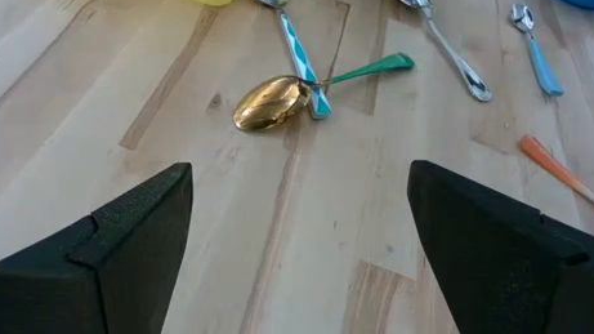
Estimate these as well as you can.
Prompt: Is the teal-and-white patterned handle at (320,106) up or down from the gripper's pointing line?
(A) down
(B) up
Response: A

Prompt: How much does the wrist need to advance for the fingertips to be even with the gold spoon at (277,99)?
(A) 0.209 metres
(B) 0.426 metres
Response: A

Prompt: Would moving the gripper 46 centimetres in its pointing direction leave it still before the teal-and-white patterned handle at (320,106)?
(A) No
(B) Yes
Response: A

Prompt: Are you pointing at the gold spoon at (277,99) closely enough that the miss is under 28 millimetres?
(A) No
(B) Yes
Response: A

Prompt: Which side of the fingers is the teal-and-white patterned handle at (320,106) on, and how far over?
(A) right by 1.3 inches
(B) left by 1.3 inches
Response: A

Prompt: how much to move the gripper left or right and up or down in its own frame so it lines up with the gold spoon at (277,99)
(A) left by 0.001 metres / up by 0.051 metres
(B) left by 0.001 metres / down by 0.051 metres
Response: B

